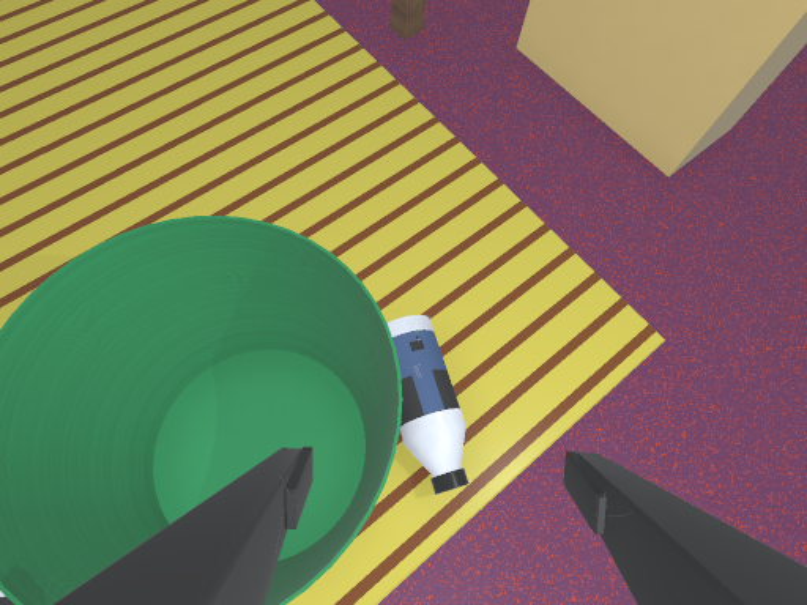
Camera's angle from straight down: 24 degrees
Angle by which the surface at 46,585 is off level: 88 degrees
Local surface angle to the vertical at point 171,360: 9 degrees
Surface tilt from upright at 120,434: 9 degrees
